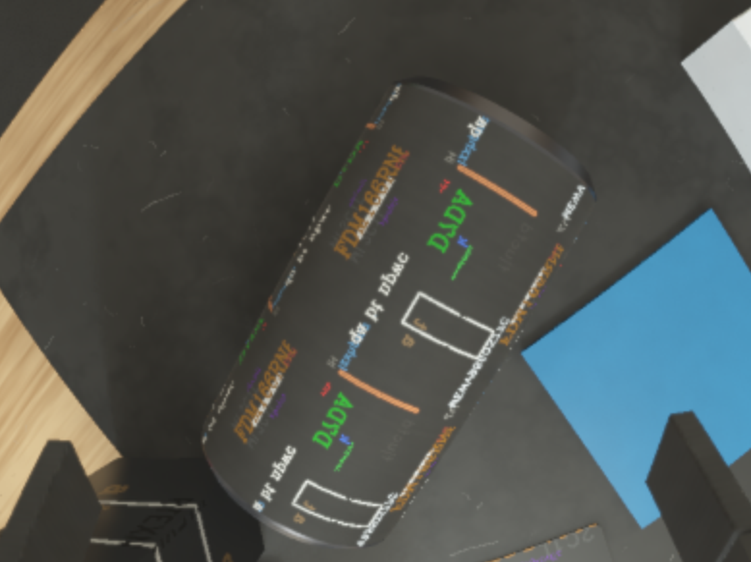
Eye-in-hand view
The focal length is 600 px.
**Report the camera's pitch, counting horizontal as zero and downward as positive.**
81°

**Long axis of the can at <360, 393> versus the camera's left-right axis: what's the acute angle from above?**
60°

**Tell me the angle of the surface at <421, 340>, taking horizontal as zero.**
18°

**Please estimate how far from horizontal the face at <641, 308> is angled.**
0°

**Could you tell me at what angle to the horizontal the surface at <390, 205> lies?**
22°

